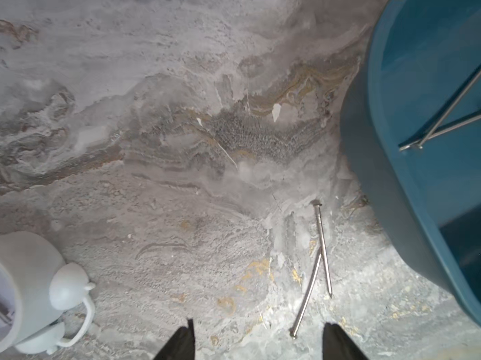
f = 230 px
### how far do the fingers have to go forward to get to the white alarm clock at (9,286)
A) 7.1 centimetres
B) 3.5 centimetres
A)

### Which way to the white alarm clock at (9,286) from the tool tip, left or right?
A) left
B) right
A)

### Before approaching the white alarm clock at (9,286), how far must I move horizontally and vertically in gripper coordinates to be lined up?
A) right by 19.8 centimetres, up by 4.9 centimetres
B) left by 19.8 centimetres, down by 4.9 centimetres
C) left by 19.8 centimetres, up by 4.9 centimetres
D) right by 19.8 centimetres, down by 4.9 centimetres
B)

